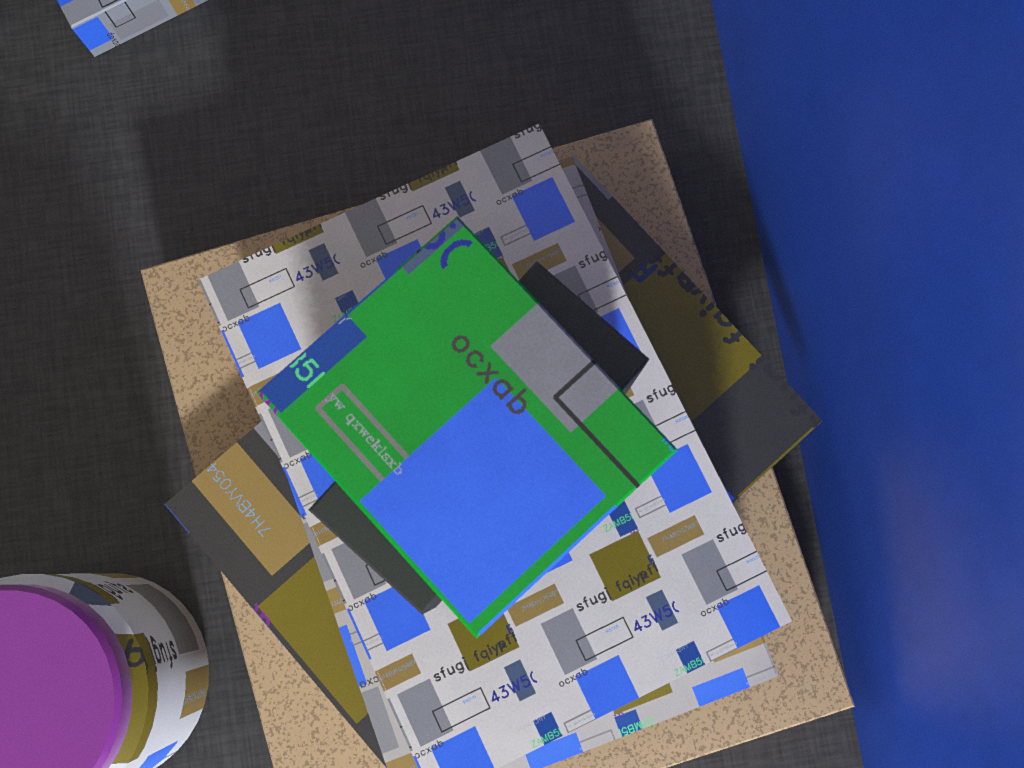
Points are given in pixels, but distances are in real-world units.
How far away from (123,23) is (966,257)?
1.297 ft

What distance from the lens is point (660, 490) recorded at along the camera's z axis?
1.311 ft

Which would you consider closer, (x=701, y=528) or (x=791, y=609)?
(x=701, y=528)

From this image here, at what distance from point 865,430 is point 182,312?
0.278 metres

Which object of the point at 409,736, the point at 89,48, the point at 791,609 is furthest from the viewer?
the point at 89,48

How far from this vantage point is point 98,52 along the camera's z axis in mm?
549

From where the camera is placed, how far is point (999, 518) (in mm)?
327

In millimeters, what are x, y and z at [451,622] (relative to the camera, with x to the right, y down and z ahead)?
(-20, 80, 392)

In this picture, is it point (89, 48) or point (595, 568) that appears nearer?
point (595, 568)

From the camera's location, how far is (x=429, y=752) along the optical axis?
1.265 ft

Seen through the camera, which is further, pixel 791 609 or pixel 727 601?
pixel 791 609

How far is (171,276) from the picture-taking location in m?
0.489

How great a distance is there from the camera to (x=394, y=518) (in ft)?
0.993

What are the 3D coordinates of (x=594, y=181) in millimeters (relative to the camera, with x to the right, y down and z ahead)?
(34, -83, 481)

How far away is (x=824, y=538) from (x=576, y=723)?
17.2cm

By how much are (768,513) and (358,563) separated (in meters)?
0.176

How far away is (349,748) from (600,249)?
0.219 metres

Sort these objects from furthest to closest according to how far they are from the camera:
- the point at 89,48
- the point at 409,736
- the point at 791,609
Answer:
1. the point at 89,48
2. the point at 791,609
3. the point at 409,736

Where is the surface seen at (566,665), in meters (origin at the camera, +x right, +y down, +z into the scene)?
(0.018, 0.094, 0.390)

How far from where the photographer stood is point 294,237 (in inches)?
16.26

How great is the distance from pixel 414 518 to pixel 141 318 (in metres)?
0.278

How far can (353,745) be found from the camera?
460 mm

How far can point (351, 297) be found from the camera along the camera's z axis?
1.344 ft
